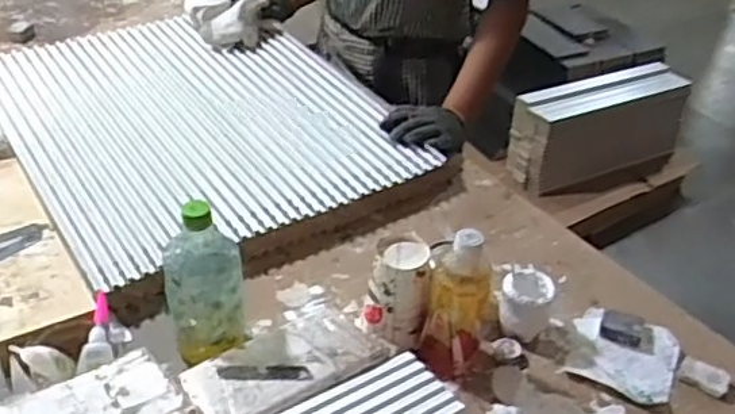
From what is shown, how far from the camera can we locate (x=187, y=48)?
4.633 ft

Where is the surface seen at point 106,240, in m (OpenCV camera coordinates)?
(-0.336, 0.043, 0.986)

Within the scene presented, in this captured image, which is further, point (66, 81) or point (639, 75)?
point (639, 75)

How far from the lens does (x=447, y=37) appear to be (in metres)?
1.418

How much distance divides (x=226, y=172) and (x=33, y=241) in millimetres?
290

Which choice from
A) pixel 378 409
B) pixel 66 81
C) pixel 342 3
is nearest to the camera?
pixel 378 409

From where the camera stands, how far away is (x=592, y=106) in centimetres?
280.7

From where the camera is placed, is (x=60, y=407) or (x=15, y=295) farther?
(x=15, y=295)

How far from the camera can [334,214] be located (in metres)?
1.081

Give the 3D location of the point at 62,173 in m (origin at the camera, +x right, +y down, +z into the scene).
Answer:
(-0.435, -0.047, 1.096)

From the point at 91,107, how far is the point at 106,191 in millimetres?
244

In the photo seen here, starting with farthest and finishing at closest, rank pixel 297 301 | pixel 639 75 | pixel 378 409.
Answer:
pixel 639 75 > pixel 297 301 > pixel 378 409

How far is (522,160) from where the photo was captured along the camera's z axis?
2.571m

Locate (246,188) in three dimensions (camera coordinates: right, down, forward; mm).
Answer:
(-172, -26, 1089)

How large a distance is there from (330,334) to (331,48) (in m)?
0.875

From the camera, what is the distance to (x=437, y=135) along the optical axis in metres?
1.241

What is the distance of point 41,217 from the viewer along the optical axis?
3.191 feet

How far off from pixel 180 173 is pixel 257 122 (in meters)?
0.186

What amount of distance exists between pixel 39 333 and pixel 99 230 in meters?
0.210

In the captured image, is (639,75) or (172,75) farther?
(639,75)

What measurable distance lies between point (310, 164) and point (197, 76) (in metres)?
0.337

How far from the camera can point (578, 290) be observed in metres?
1.039

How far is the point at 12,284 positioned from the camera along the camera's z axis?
864 millimetres
